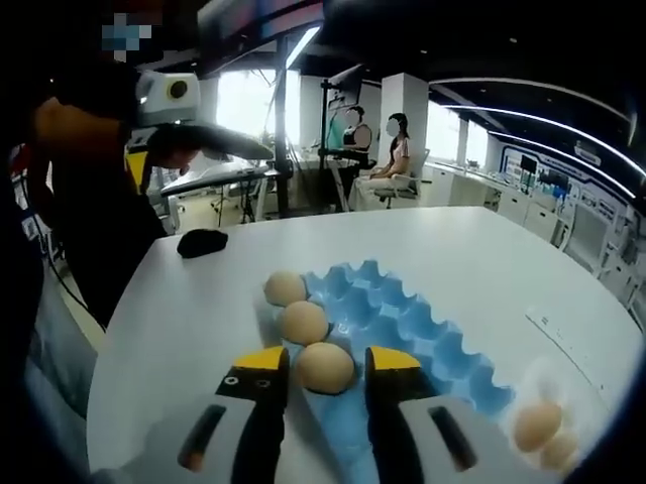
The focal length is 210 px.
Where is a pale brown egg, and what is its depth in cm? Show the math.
Location: (304, 322)
Opposite edges: (281, 329), (325, 316)
Apparent size = √((325 - 281)² + (329 - 316)²) = 46 px
Physical size ≈ 3.5 cm
Distance = focal length · physical size / apparent size = 210 · 3.5 / 46 = 16.0 cm
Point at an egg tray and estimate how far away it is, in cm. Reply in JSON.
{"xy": [368, 310], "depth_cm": 19.1}
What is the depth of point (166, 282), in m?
0.248
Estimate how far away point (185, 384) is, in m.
0.127
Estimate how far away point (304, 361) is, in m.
0.120
